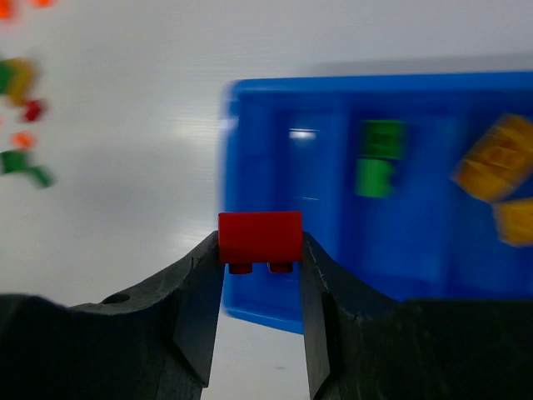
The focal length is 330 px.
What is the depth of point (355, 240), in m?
0.316
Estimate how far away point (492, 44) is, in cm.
26.4
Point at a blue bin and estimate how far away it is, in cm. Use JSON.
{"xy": [257, 304], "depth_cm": 28.5}
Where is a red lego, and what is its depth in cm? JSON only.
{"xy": [260, 237], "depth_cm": 12.7}
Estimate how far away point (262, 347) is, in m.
0.371
